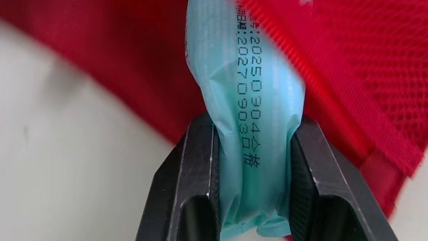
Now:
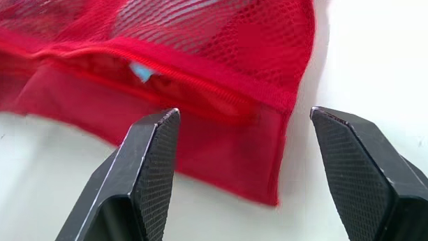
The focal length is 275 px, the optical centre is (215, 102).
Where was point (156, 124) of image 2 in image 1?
on the gripper
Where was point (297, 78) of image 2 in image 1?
moved
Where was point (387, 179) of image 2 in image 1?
on the gripper
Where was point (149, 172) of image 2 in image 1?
on the gripper
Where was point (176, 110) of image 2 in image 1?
moved
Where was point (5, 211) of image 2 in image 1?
out of view
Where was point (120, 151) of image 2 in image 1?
on the gripper
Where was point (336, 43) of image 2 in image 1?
out of view
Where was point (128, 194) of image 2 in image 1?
on the gripper
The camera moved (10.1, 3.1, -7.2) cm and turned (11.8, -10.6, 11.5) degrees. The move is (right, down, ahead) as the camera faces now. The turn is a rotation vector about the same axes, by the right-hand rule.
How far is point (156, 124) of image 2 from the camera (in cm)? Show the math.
Same point in image 1: it moves with the camera, so can't triangulate
Estimated depth ≈ 7.7 cm
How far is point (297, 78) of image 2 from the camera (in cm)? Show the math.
Same point in image 1: it moved, so can't triangulate
Estimated depth ≈ 13.3 cm
